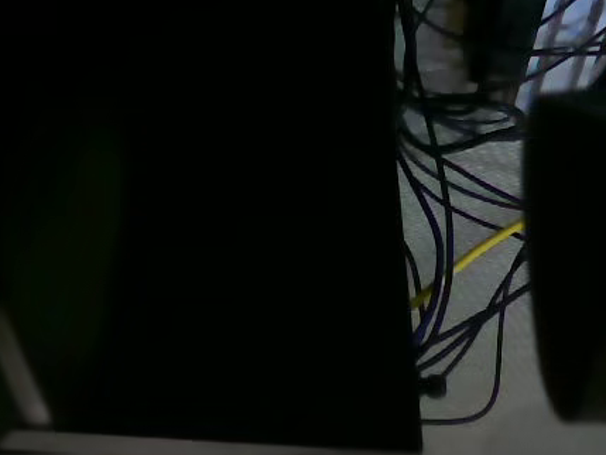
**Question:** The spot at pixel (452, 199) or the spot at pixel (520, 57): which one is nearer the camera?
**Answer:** the spot at pixel (520, 57)

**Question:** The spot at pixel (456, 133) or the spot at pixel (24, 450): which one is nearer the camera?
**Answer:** the spot at pixel (24, 450)

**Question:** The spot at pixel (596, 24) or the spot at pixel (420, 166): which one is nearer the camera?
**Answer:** the spot at pixel (596, 24)

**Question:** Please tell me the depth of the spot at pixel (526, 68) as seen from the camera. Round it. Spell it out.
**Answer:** sixty-seven centimetres

